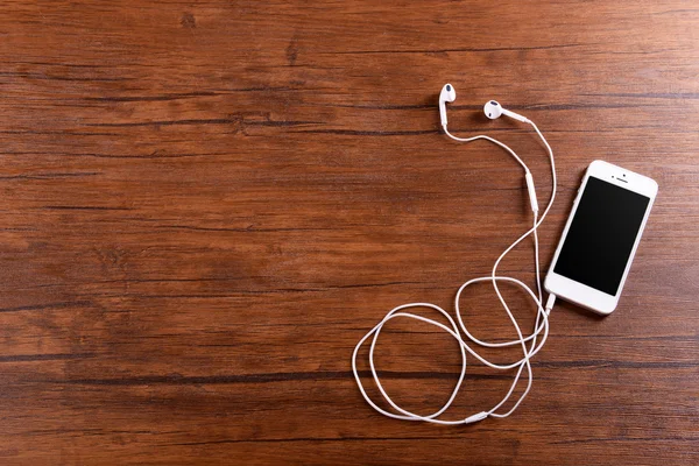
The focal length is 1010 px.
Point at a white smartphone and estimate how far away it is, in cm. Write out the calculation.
Position in the image: (601, 237)
Edge pixels: (577, 303), (626, 170)
Size in pixels = √((626 - 577)² + (303 - 170)²) = 142 px
Actual size ≈ 12.2 cm
Distance = focal length · actual size / size in pixels = 1010 · 12.2 / 142 = 86.8 cm
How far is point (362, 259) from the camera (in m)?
0.860
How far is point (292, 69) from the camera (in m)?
0.886
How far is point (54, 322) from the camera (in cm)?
84.3
